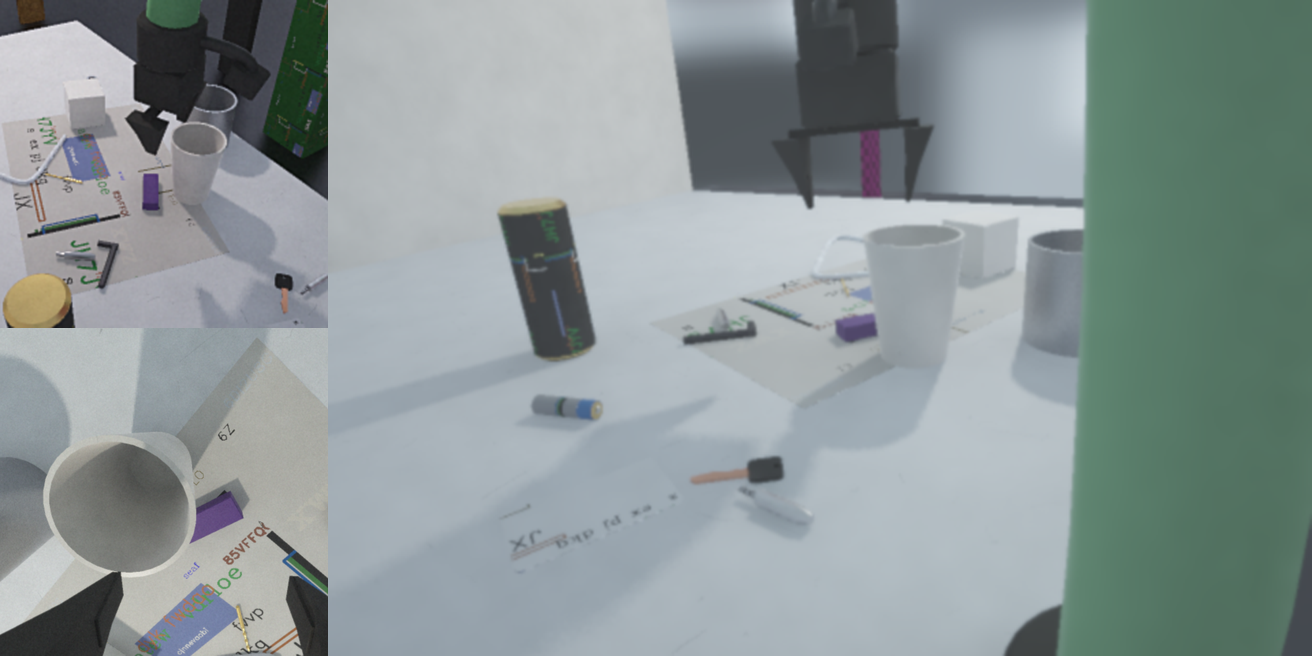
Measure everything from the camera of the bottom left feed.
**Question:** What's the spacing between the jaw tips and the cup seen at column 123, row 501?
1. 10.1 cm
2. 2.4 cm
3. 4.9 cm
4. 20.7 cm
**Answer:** 1. 10.1 cm

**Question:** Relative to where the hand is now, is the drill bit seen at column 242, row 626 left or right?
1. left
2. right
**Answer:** 2. right

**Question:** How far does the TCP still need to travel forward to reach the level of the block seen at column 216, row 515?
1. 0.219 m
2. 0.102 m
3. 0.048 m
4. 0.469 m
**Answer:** 2. 0.102 m

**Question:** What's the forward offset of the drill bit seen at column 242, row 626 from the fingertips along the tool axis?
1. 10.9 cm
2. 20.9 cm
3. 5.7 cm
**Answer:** 1. 10.9 cm

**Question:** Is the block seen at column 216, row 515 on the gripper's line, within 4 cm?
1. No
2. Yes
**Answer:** 2. Yes

